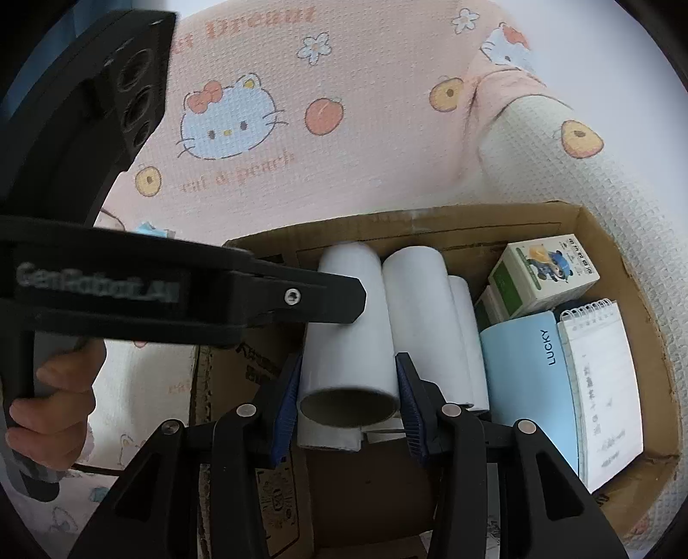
Seen from the camera, of the spot at pixel (428,409) and the spot at pixel (449,210) the further one is the spot at pixel (449,210).
Seen from the camera, of the spot at pixel (420,358) and the spot at pixel (167,191) the further one is the spot at pixel (167,191).
Seen from the camera, of the spot at pixel (366,416) and the spot at pixel (193,214) the further one is the spot at pixel (193,214).
The distance from the spot at pixel (428,409) to the spot at pixel (167,191) is 21 inches.
The spot at pixel (441,369) has a depth from the camera of 5 inches.
The distance of the spot at pixel (449,210) from the spot at pixel (441,369) is about 4 inches.
Taking depth into account, the spot at pixel (193,214) and the spot at pixel (366,416) are 19 inches apart.
